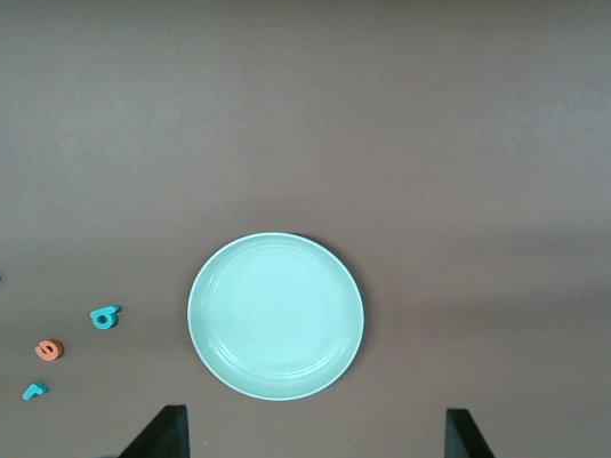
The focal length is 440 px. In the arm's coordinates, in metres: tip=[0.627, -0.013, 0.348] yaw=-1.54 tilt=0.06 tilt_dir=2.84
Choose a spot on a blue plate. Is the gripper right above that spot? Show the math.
Blue plate: at (274, 306)
Where the gripper would land: (343, 258)
Gap right in the picture ~ -0.081 m
Gap up in the picture ~ -0.056 m
Picture right, in the arm's axes = (cos(yaw), sin(yaw)) = (cos(-1.54), sin(-1.54)) = (0.031, -1.000)
Picture up, in the arm's axes = (-sin(yaw), cos(yaw)) = (1.000, 0.031)
Move = gap right * picture right + gap up * picture up = -0.081 * (0.031, -1.000) + (-0.056) * (1.000, 0.031) = (-0.059, 0.079) m
Target = tip + move = (0.627, -0.013) + (-0.059, 0.079) = (0.568, 0.066) m
Distance to move = sqrt((-0.059)**2 + 0.079**2) = 0.099 m
Lined up (within 0.02 m)? 0.099 >= 0.02, so no
